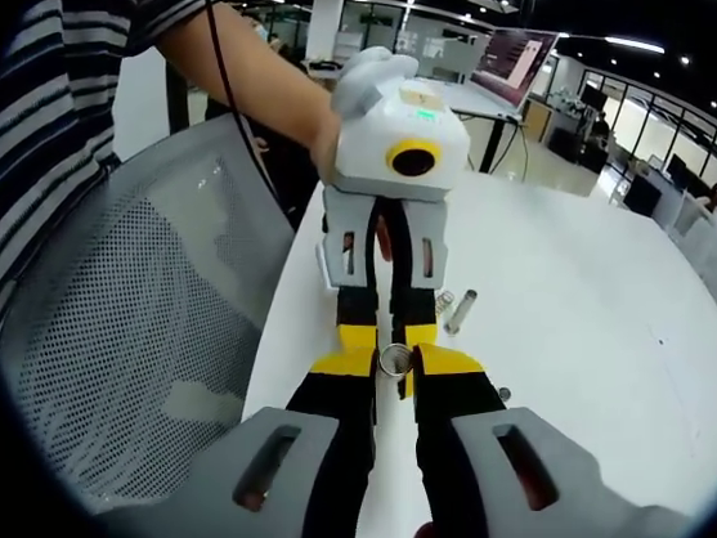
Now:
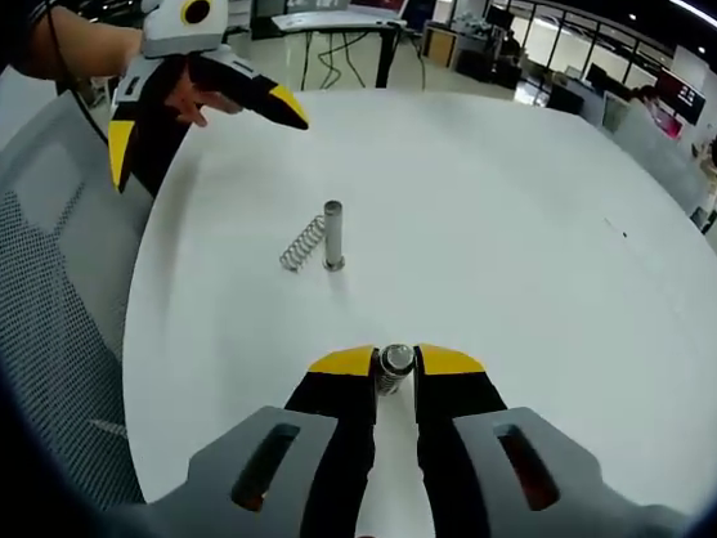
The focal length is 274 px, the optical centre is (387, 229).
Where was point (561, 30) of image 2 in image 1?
[649, 114]
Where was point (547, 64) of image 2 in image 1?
[633, 151]
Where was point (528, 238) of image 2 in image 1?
[584, 336]
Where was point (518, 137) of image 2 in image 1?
[595, 242]
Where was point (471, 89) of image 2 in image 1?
[561, 173]
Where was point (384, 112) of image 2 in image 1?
[493, 203]
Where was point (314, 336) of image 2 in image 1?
hidden
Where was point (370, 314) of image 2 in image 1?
hidden
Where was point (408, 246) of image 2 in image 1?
[502, 327]
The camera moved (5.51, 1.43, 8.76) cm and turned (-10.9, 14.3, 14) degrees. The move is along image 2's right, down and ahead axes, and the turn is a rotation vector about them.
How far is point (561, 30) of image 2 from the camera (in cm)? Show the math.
Match in image 1: (649, 114)
Lens distortion: too large to triangulate
Depth by eye ≈ 350.2 cm
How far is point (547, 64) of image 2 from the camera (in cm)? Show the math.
Match in image 1: (633, 151)
Lens distortion: too large to triangulate
Depth by eye ≈ 408.1 cm
